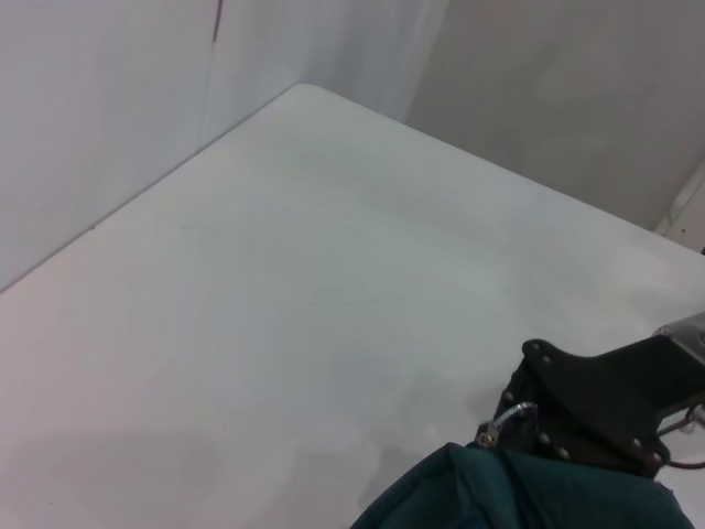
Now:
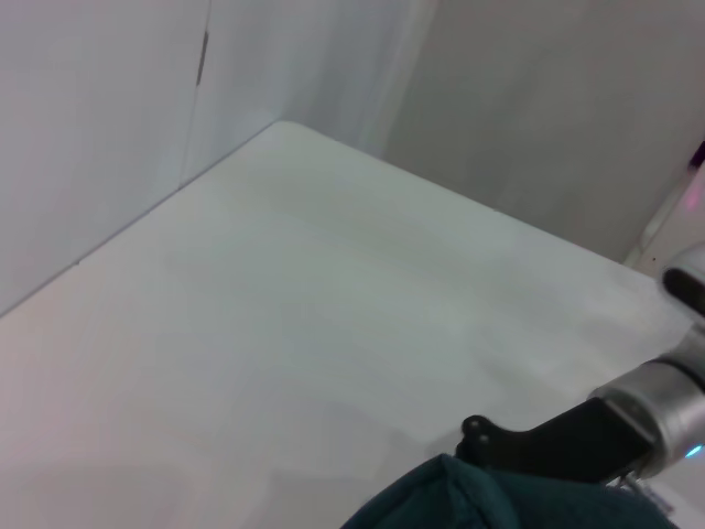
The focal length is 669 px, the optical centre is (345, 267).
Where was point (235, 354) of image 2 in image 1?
[255, 317]
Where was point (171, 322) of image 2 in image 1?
[190, 285]
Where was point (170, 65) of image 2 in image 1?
[186, 18]
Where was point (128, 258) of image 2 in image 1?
[146, 220]
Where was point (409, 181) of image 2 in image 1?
[433, 145]
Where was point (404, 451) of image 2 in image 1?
[428, 417]
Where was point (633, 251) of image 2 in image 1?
[662, 222]
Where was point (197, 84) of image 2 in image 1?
[215, 40]
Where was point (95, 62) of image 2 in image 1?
[108, 11]
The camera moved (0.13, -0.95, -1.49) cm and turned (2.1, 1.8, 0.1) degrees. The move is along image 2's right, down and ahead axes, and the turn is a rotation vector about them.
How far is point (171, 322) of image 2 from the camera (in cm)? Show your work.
Match in image 1: (190, 285)
Lens distortion: small
Corrected for the turn = (190, 285) rotated by (-2.1, -1.8, -0.1) degrees = (167, 310)
Parallax in y = 310 - 322 = -12 px
Pixels from centre = 310 - 267 = 43 px
Depth = (focal length · move down - pixels from centre · move ahead) / parallax = (669 · (-0.95) - 43 · (-1.49)) / (-12) = (-635.55 - (-64.07)) / (-12) = -571.48 / (-12) = 47.6 cm
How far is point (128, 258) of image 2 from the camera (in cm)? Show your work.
Match in image 1: (146, 220)
Lens distortion: small
Corrected for the turn = (146, 220) rotated by (-2.1, -1.8, -0.1) degrees = (123, 245)
Parallax in y = 245 - 258 = -13 px
Pixels from centre = 245 - 267 = -22 px
Depth = (focal length · move down - pixels from centre · move ahead) / parallax = (669 · (-0.95) - (-22) · (-1.49)) / (-13) = (-635.55 - 32.78) / (-13) = -668.33 / (-13) = 51.4 cm
